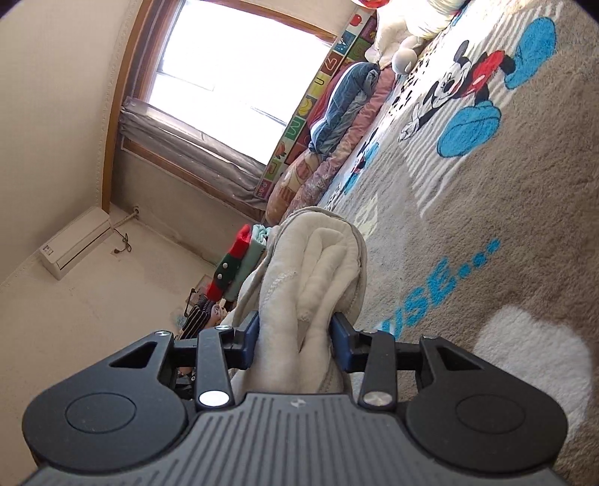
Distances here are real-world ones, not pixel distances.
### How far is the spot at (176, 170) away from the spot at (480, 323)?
~244 centimeters

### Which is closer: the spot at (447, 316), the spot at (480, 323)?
the spot at (480, 323)

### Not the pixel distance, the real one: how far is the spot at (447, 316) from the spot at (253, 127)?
~199 centimeters

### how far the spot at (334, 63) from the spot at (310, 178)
~78 centimeters

